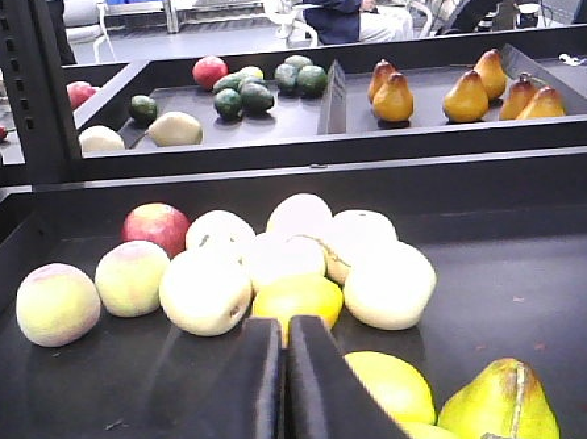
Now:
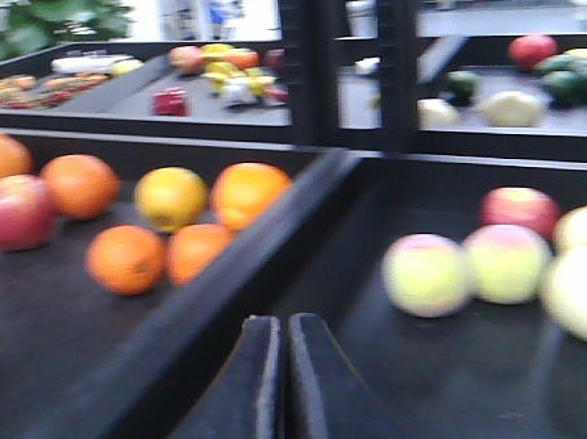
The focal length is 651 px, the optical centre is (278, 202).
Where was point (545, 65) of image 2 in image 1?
[219, 83]
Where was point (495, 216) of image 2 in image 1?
[132, 233]
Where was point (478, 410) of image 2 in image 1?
[86, 426]
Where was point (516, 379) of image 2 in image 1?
[129, 386]
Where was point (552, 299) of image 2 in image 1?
[164, 304]
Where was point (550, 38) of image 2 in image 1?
[221, 59]
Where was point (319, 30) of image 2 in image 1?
out of view
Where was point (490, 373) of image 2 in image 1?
[106, 387]
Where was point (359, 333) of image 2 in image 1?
out of view
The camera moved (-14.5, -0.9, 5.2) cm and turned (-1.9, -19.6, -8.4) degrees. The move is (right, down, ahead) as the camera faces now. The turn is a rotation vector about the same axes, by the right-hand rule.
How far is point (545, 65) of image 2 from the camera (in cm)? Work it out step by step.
Same point in image 1: (219, 83)
Lens distortion: small
With the camera's turn undone = (219, 83) rotated by (1.9, 19.6, 8.4) degrees = (466, 65)
Parallax in x = 466 - 545 = -79 px
Pixels from centre = 466 - 278 = 188 px
Depth = (focal length * move right - pixels from centre * move ahead) / parallax = (651 * (-14.5) - 188 * 5.2) / (-79) = (-9439.5 - 977.6) / (-79) = -10417.1 / (-79) = 131.9 cm
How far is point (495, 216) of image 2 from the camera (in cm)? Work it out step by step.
Same point in image 1: (132, 233)
Lens distortion: small
With the camera's turn undone = (132, 233) rotated by (1.9, 19.6, 8.4) degrees = (355, 206)
Parallax in x = 355 - 495 = -140 px
Pixels from centre = 355 - 278 = 77 px
Depth = (focal length * move right - pixels from centre * move ahead) / parallax = (651 * (-14.5) - 77 * 5.2) / (-140) = (-9439.5 - 400.4) / (-140) = -9839.9 / (-140) = 70.3 cm
